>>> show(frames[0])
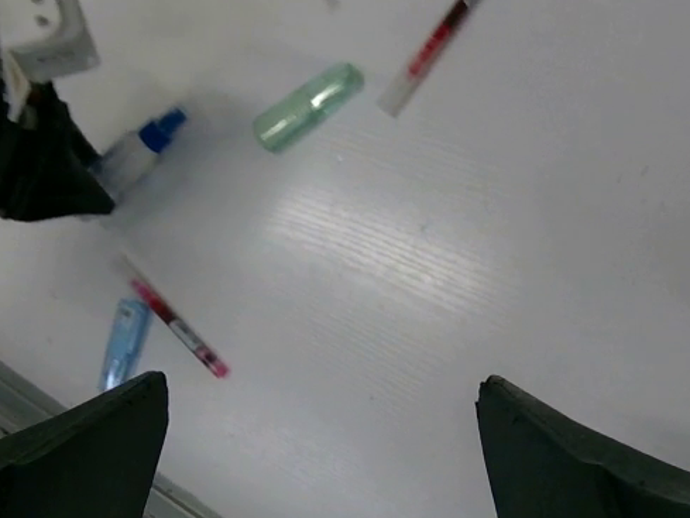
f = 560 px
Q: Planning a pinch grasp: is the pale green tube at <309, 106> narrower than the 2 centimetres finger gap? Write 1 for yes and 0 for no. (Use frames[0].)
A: 0
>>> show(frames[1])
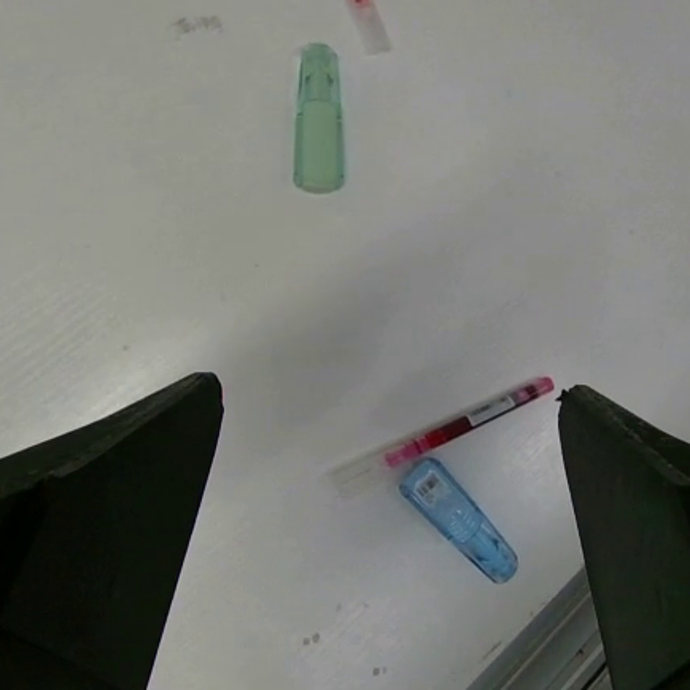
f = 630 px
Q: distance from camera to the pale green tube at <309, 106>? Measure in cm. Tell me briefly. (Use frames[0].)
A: Roughly 39.5 centimetres.
